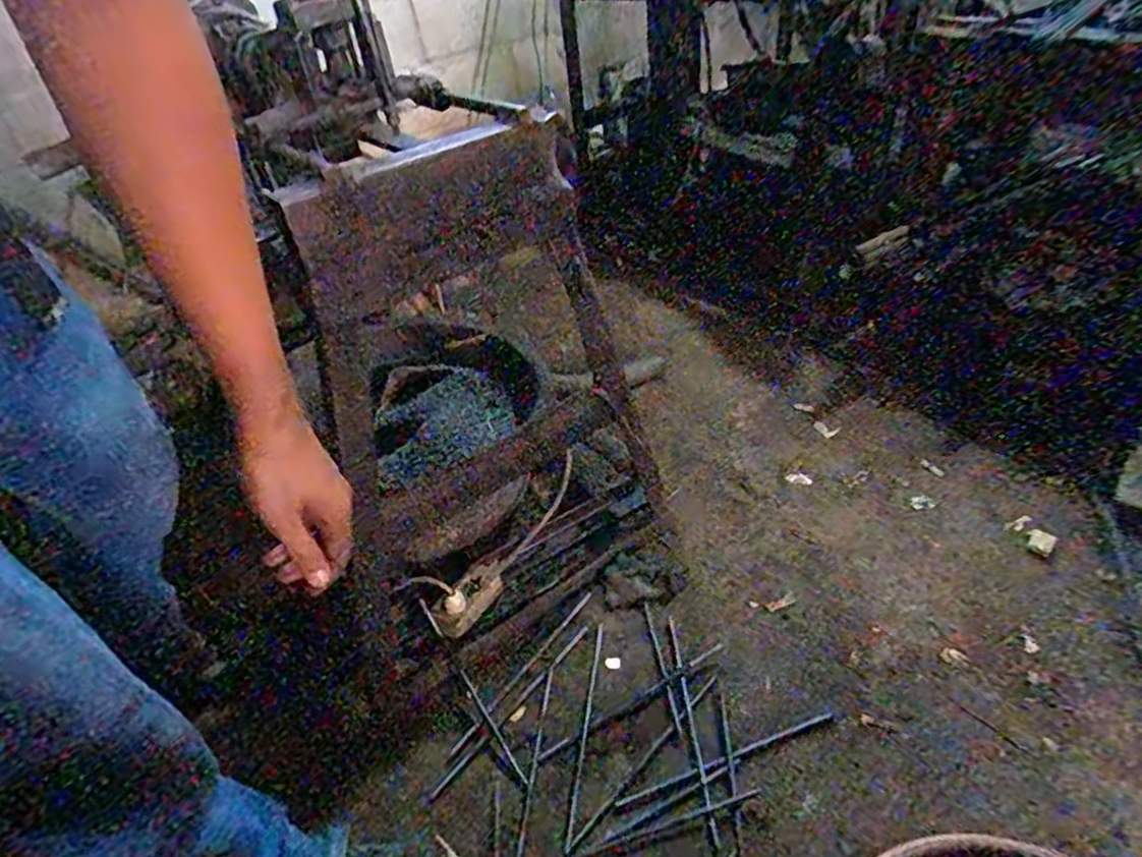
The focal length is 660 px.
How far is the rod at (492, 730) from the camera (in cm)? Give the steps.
Edges: (457, 670), (525, 786)
Real size ≈ 18.5 cm
Size in the image = √((525 − 457)² + (786 − 670)²) = 134 px
Distance from the camera = focal length × real size ÷ size in the image = 660 × 18.5 ÷ 134 = 91.1 cm
